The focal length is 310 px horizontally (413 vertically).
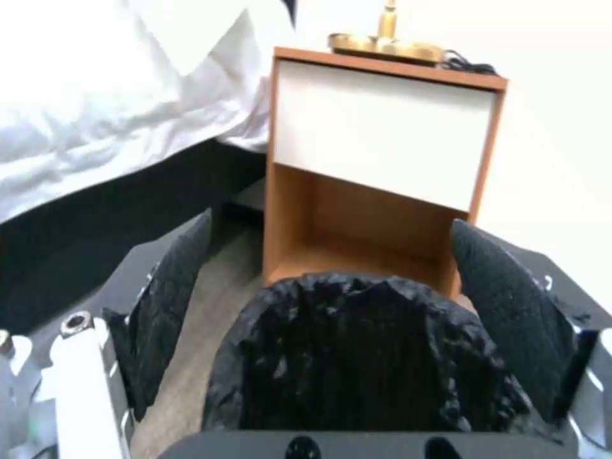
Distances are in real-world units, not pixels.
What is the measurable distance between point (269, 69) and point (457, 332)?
50.5 centimetres

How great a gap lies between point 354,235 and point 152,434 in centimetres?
63.9

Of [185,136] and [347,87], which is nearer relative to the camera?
[185,136]

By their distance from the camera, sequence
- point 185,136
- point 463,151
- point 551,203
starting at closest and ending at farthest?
point 185,136, point 463,151, point 551,203

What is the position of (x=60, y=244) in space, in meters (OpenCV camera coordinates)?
(-0.279, 0.012, 0.348)

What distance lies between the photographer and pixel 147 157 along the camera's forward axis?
38.9cm

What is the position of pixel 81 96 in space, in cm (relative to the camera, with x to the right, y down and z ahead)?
(-21.4, -9.5, 29.1)

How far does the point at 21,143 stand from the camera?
10.16 inches

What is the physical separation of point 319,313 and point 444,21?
0.686m

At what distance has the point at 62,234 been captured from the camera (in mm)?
346

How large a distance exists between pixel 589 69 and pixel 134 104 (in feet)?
2.893

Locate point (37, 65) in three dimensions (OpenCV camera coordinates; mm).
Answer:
(-221, -101, 252)

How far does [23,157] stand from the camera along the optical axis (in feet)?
0.870

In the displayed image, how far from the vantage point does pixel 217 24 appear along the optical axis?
31.5 cm

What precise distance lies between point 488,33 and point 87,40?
788mm

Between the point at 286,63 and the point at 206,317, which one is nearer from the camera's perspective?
the point at 286,63

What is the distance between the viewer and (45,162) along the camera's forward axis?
28.4cm

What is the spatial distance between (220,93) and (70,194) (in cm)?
21.2

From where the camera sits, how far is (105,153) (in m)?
0.339

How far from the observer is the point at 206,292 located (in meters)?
0.771

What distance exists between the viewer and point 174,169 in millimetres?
498

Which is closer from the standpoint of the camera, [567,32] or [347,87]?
[347,87]

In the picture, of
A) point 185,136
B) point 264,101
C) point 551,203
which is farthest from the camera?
point 551,203
